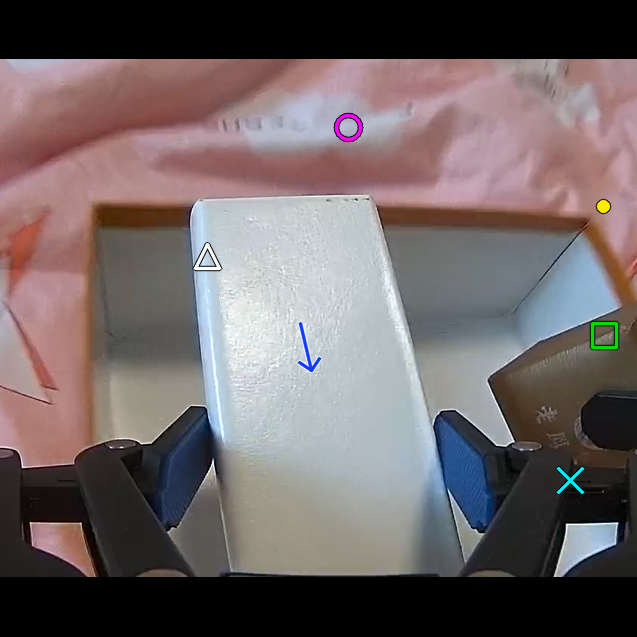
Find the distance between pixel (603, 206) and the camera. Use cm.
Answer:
52.9 centimetres.
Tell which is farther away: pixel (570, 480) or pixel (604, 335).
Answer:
Pixel (604, 335).
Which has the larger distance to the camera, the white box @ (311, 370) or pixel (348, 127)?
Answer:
Pixel (348, 127).
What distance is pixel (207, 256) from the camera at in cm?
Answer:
15.7 centimetres.
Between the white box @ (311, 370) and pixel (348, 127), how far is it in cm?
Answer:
32.2 centimetres.
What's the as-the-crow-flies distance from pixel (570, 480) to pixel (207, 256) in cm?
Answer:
11.1 centimetres.
